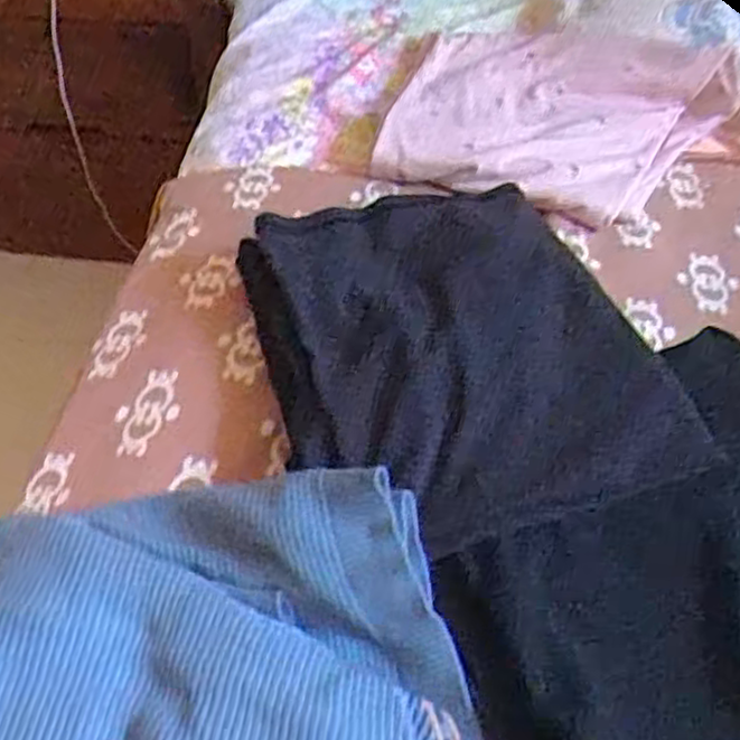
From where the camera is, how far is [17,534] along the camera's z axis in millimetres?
497

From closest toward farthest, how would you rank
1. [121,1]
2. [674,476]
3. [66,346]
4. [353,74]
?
[674,476], [353,74], [121,1], [66,346]

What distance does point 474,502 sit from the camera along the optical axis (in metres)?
0.483

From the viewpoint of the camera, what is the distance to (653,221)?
75.5 cm

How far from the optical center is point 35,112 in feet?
4.266

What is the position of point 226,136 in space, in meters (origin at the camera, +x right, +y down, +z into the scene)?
(-0.150, -0.244, 0.867)

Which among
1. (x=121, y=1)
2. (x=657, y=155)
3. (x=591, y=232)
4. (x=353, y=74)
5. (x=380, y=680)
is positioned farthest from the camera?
(x=121, y=1)

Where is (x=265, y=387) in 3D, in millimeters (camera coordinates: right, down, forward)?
(-77, 13, 614)

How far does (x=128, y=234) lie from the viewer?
1.436m

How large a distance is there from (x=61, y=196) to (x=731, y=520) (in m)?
1.250

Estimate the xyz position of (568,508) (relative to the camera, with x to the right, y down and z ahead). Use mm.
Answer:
(113, 79, 476)

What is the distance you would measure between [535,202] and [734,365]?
251 millimetres

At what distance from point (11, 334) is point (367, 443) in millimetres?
1207

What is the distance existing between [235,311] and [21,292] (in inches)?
39.64

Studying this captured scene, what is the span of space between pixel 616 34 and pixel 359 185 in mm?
318

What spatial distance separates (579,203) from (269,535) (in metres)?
0.432

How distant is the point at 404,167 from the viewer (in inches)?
30.89

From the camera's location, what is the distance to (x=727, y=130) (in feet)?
2.745

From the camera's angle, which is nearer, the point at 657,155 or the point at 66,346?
the point at 657,155

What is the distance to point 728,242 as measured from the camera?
2.424 ft

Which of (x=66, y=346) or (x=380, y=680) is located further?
(x=66, y=346)

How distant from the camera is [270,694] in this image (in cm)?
43.2

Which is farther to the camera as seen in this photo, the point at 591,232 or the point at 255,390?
the point at 591,232
